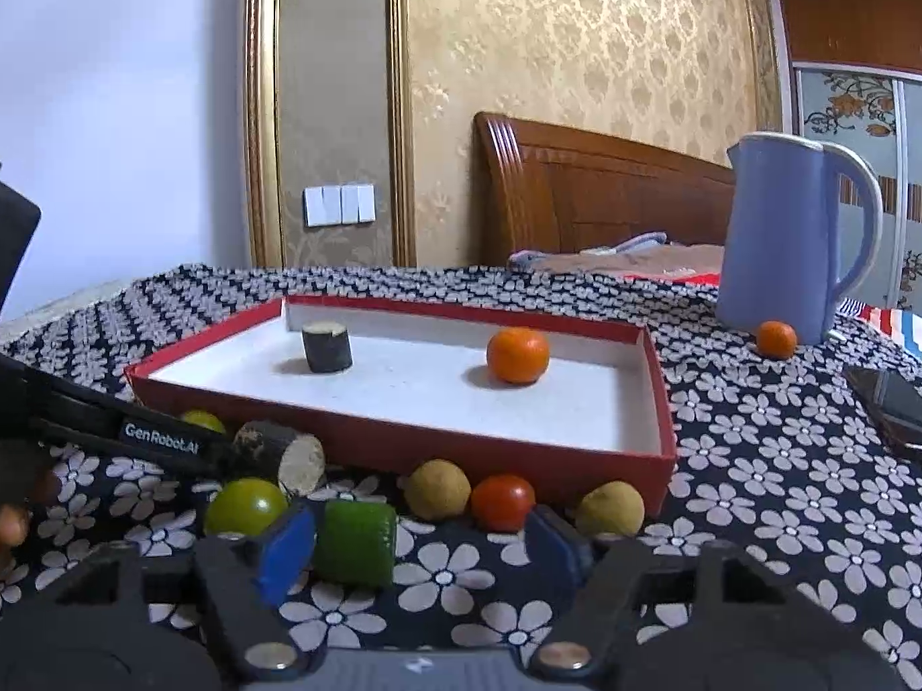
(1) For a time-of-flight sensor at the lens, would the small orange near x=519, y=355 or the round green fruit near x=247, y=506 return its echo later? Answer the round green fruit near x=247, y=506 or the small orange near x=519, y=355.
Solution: the small orange
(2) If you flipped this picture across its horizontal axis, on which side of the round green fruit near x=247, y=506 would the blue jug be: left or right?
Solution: right
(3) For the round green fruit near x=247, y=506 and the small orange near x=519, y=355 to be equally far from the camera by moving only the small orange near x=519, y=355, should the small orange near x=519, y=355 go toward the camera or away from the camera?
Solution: toward the camera
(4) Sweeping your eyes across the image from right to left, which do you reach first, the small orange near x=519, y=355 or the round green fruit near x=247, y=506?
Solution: the small orange
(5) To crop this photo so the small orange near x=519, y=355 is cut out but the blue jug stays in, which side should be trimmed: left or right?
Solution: left
